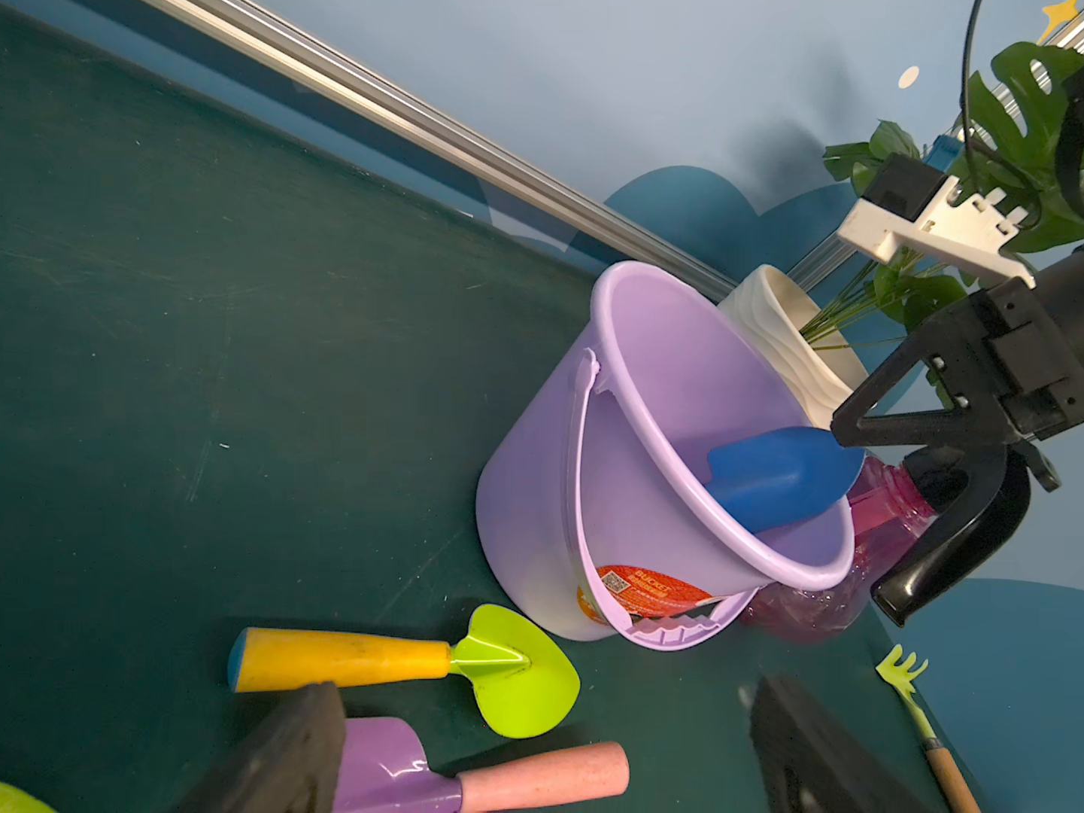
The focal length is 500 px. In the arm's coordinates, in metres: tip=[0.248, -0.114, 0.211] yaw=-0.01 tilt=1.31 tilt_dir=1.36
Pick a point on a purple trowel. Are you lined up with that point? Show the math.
Purple trowel: pixel (386, 780)
Going straight down, the gripper lands: below the image
Offset right in the image ~ 0.045 m
Offset up in the image ~ 0.015 m
Image right, in the arm's axes = (cos(yaw), sin(yaw)) = (cos(-0.01), sin(-0.01)) = (1.000, -0.010)
Image up, in the arm's axes = (-sin(yaw), cos(yaw)) = (0.010, 1.000)
Move = offset right * image right + offset up * image up = 0.045 * (1.000, -0.010) + 0.015 * (0.010, 1.000) = (0.045, 0.015) m
Goal = tip + move = (0.248, -0.114) + (0.045, 0.015) = (0.293, -0.099) m
Length of the move = sqrt(0.045**2 + 0.015**2) = 0.047 m
Lined up (within 0.02 m)? 0.047 >= 0.02, so no
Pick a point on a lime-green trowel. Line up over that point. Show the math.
Lime-green trowel: pixel (521, 673)
Going straight down, the gripper lands: below the image
Offset right in the image ~ 0.109 m
Offset up in the image ~ 0.067 m
Image right, in the arm's axes = (cos(yaw), sin(yaw)) = (cos(-0.01), sin(-0.01)) = (1.000, -0.010)
Image up, in the arm's axes = (-sin(yaw), cos(yaw)) = (0.010, 1.000)
Move = offset right * image right + offset up * image up = 0.109 * (1.000, -0.010) + 0.067 * (0.010, 1.000) = (0.110, 0.066) m
Goal = tip + move = (0.248, -0.114) + (0.110, 0.066) = (0.358, -0.048) m
Length of the move = sqrt(0.110**2 + 0.066**2) = 0.128 m
Lined up to begin with (within 0.02 m)? 0.128 >= 0.02, so no
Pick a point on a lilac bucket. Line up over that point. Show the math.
Lilac bucket: pixel (606, 532)
Going straight down, the gripper lands: below the image
Offset right in the image ~ 0.094 m
Offset up in the image ~ 0.100 m
Image right, in the arm's axes = (cos(yaw), sin(yaw)) = (cos(-0.01), sin(-0.01)) = (1.000, -0.010)
Image up, in the arm's axes = (-sin(yaw), cos(yaw)) = (0.010, 1.000)
Move = offset right * image right + offset up * image up = 0.094 * (1.000, -0.010) + 0.100 * (0.010, 1.000) = (0.095, 0.099) m
Goal = tip + move = (0.248, -0.114) + (0.095, 0.099) = (0.343, -0.015) m
Length of the move = sqrt(0.095**2 + 0.099**2) = 0.137 m
Lined up to begin with (within 0.02 m)? 0.137 >= 0.02, so no
